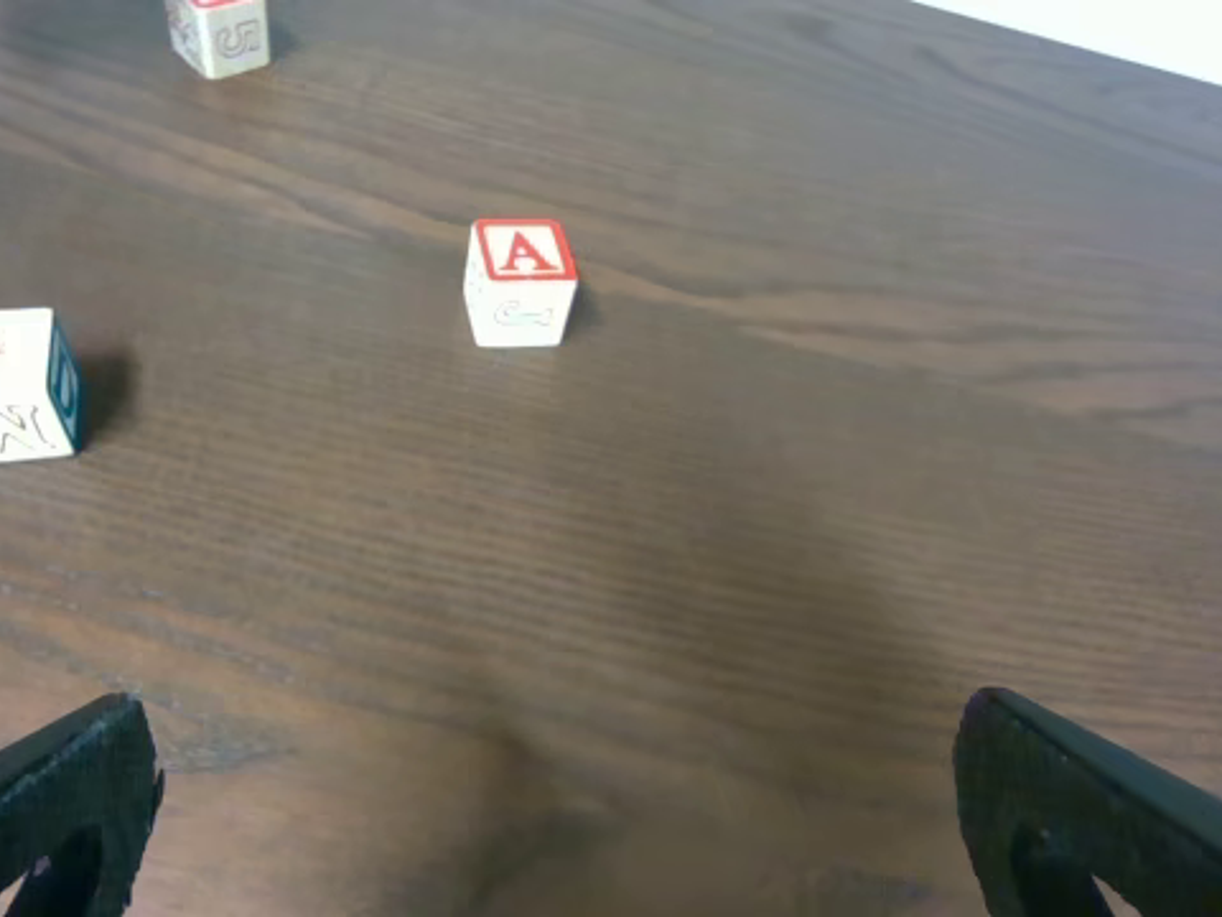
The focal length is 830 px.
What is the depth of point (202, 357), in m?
0.254
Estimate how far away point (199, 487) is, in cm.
22.7
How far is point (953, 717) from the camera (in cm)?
22.9
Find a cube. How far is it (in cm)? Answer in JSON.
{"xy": [207, 49], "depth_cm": 32.9}
